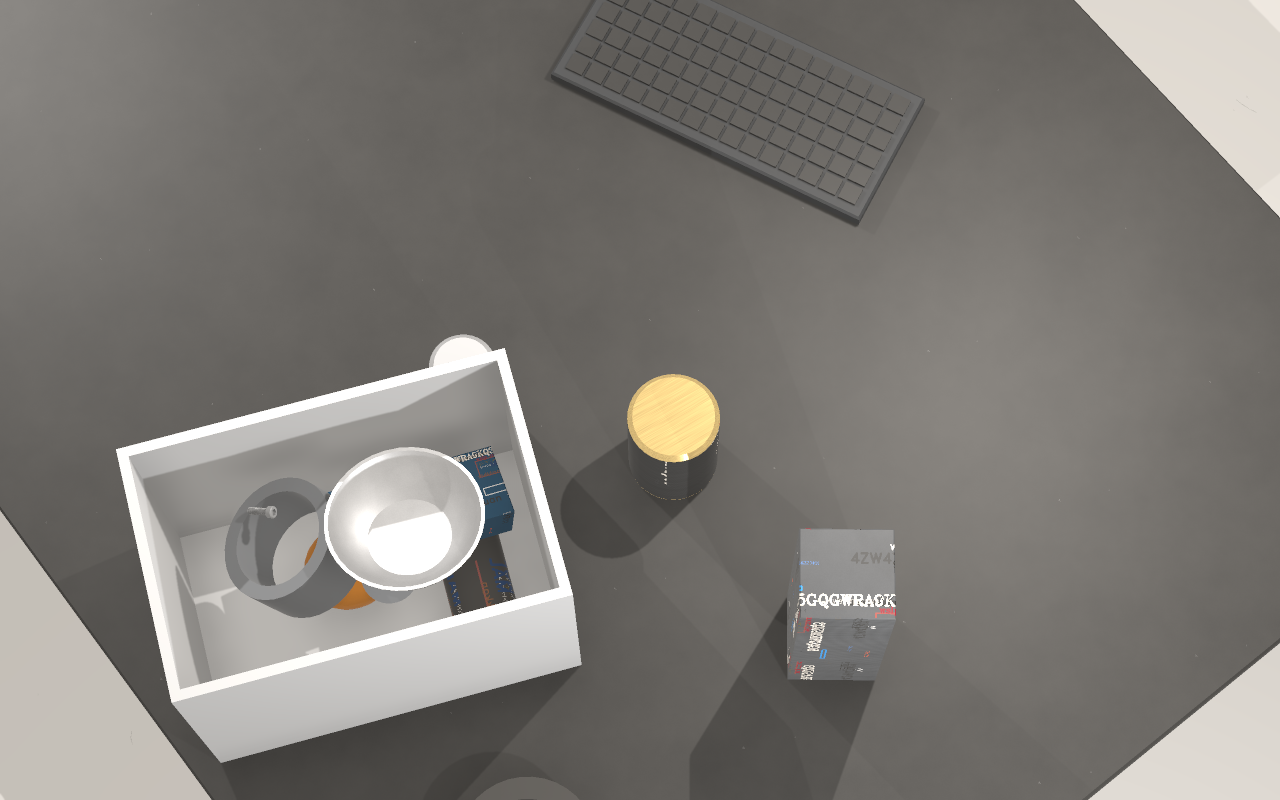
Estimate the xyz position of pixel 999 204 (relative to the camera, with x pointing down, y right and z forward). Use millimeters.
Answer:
(-169, 311, 2213)

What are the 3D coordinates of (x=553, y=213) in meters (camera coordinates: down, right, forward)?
(-0.161, -0.075, 2.213)

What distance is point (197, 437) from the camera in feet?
6.284

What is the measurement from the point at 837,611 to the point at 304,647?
0.464 m

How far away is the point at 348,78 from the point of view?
7.406 feet

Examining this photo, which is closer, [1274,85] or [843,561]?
[843,561]

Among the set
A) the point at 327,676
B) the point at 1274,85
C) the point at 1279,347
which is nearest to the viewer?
the point at 327,676

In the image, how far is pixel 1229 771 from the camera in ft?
8.809

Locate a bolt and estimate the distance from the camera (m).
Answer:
[263, 511], 1.963 m

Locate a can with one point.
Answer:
(673, 436)

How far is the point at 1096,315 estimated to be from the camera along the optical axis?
217.8 centimetres

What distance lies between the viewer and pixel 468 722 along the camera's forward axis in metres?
2.065

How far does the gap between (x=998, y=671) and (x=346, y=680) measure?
534mm

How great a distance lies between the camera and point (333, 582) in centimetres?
194.6

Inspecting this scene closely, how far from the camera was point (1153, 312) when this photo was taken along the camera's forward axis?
7.147 ft

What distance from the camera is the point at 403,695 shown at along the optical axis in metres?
2.014

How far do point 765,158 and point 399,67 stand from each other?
336 mm

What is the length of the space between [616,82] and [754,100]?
122 mm

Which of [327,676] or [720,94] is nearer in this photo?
[327,676]
